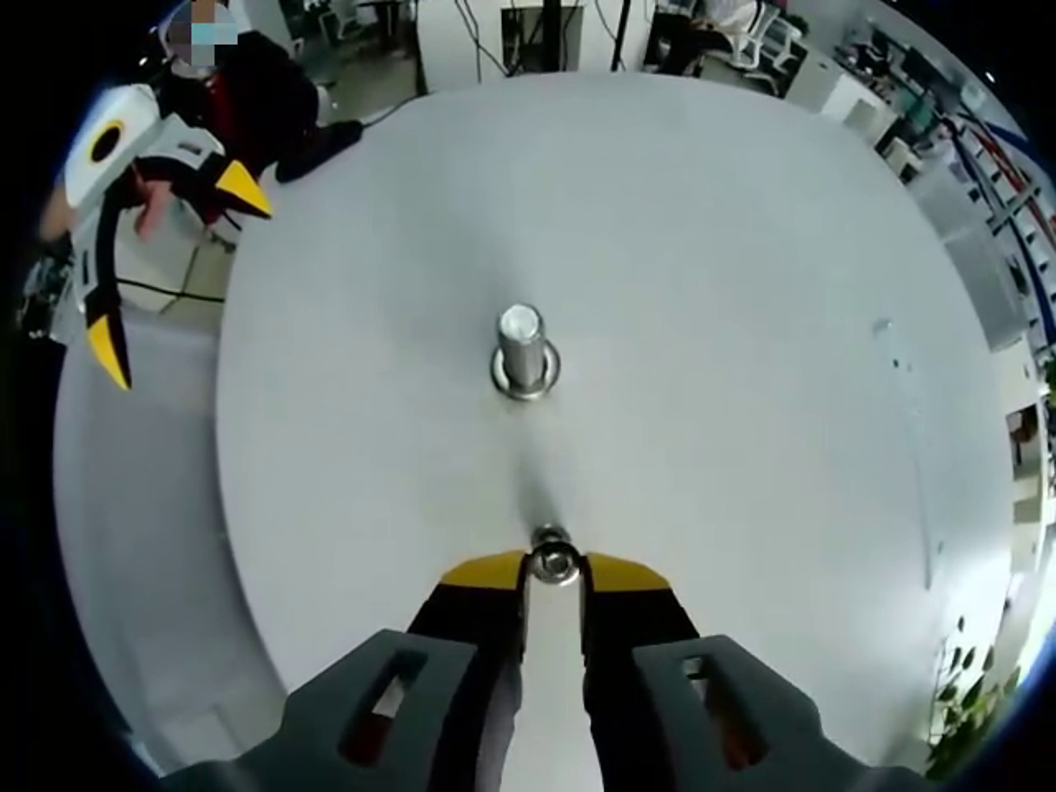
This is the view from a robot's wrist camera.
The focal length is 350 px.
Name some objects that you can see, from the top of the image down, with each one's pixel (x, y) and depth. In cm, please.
silver metal cylinder: [520, 327], 13.2 cm
metal ring: [500, 380], 18.1 cm

